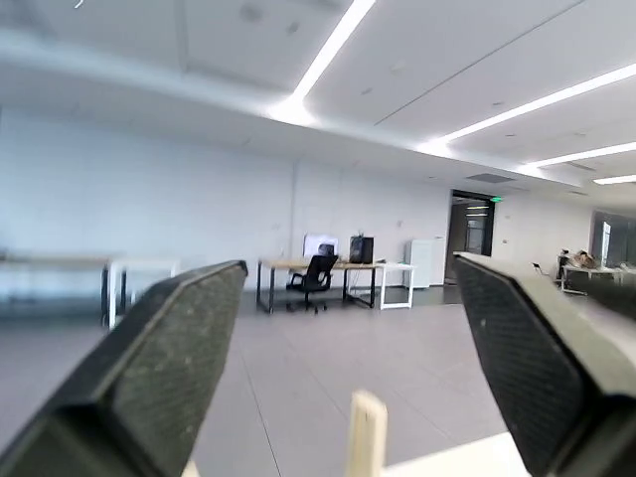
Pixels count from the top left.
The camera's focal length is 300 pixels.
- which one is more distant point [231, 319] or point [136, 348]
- point [231, 319]
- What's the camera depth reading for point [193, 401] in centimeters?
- 6.5 cm
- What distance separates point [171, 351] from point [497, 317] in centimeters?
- 7.1 cm
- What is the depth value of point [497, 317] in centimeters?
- 7.0 cm
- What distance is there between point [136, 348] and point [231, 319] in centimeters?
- 3.3 cm
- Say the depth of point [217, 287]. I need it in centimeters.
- 7.7 cm
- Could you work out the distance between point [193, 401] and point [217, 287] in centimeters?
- 2.6 cm
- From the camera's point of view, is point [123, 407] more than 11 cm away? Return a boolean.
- false
